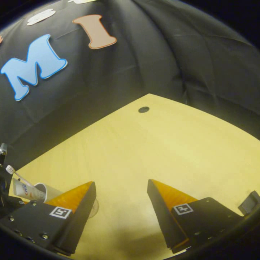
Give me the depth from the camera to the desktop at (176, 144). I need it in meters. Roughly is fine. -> 0.31 m
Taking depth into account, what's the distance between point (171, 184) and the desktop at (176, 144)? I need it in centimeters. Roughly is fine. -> 13 cm
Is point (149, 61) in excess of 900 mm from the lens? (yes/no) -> no
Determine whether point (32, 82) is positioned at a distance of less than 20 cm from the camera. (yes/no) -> no
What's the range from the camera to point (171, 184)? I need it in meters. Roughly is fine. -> 0.23 m
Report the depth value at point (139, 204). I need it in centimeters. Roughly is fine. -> 21 cm
